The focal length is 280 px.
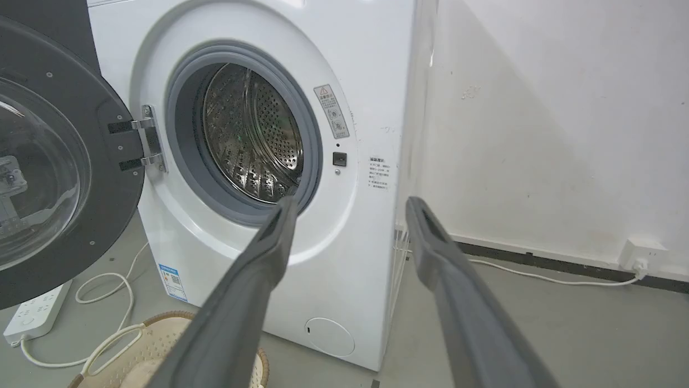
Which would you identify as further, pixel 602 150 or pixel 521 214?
pixel 521 214

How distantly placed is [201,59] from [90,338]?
0.73 m

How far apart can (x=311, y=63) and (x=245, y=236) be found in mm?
361

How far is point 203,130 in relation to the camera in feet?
1.92

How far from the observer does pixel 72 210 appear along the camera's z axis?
0.47 meters

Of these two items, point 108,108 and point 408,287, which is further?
point 408,287

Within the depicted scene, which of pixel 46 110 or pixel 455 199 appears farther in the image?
pixel 455 199

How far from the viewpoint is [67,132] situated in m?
0.43

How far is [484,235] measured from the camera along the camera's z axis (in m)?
0.91

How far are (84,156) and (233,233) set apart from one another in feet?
0.95

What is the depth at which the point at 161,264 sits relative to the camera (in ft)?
2.26

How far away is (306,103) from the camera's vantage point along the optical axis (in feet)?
1.35

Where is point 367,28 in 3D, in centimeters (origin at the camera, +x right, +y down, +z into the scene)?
(2.8, -20.0, 32.4)

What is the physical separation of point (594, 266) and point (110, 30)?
1353 mm

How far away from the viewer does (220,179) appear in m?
0.60

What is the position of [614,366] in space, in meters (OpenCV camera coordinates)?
(0.611, 0.392, 0.587)

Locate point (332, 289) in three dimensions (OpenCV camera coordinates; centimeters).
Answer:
(-2.4, 17.7, 51.4)

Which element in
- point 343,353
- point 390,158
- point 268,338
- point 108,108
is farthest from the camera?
point 268,338

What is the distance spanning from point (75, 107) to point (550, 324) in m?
1.12

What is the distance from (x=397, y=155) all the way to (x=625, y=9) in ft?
2.39

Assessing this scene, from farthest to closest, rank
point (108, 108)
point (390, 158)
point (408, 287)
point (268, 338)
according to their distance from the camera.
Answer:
point (408, 287), point (268, 338), point (108, 108), point (390, 158)

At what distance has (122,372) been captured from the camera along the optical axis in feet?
1.58

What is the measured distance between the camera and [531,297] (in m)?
0.78
